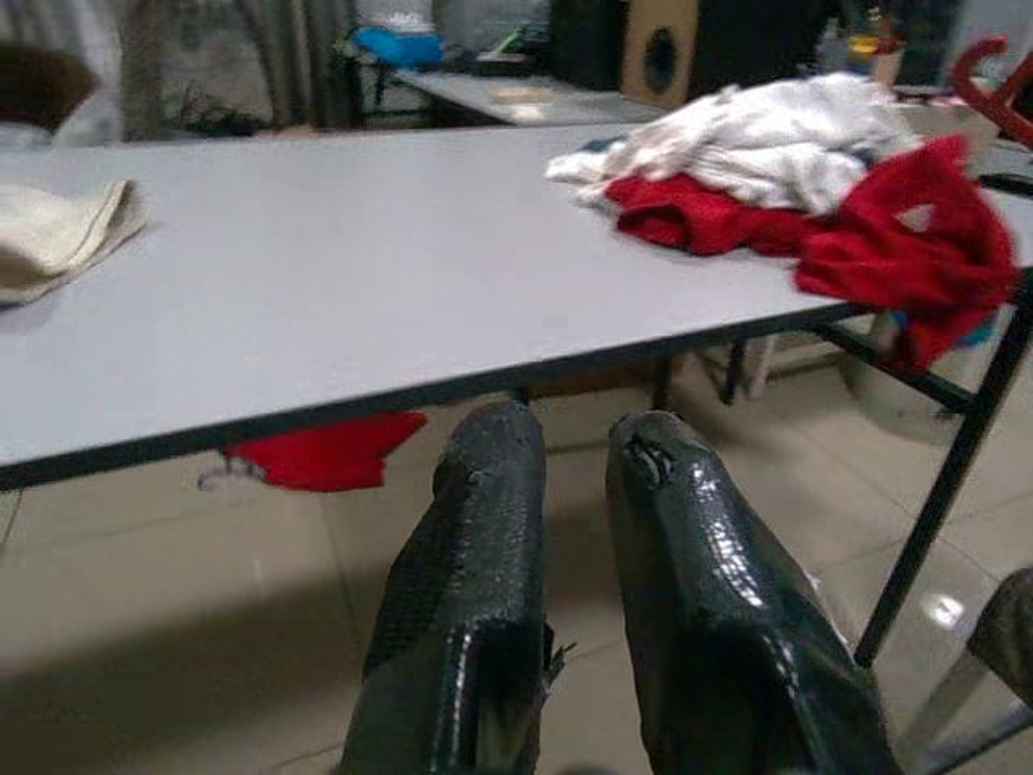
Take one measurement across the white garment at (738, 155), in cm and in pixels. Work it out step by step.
Actual size ≈ 35.1 cm
Edges: (561, 179), (910, 132)
Size in pixels = √((910 - 561)² + (179 - 132)²) = 352 px
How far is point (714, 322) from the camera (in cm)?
44.4
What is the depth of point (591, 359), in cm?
41.1
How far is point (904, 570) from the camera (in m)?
0.911
